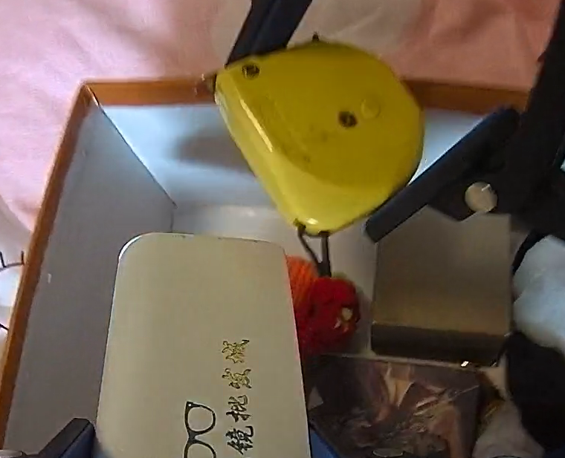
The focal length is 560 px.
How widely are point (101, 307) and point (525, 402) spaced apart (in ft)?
0.564

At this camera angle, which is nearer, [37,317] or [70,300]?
[37,317]

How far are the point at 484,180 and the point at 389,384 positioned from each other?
0.430 ft

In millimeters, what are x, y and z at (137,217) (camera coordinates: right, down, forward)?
(-64, -6, 243)

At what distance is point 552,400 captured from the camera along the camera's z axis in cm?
17.7

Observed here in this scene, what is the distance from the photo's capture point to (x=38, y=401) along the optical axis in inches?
6.80

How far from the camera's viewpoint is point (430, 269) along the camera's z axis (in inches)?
8.49

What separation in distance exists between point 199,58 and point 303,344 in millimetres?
148

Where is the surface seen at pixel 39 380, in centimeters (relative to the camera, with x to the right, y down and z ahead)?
(-8.3, 5.1, 17.4)

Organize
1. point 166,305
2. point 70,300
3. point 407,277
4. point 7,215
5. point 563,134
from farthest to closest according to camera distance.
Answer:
point 7,215 → point 407,277 → point 70,300 → point 166,305 → point 563,134

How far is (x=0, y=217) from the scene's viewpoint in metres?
0.296

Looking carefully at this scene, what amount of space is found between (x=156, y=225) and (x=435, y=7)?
180 mm

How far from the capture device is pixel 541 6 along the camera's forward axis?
0.263 metres

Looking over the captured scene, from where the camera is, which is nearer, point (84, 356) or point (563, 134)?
point (563, 134)

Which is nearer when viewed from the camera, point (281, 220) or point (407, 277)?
point (407, 277)

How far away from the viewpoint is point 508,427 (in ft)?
0.633

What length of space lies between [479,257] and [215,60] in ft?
0.509

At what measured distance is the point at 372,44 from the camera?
0.266m

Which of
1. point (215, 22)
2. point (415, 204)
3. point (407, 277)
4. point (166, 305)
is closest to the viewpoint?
point (415, 204)

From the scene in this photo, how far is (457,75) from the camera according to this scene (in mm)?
268

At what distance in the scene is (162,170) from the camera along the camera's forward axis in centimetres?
25.3

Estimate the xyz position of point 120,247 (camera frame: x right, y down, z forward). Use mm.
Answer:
(-68, 7, 229)

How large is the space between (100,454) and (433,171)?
10.2 cm
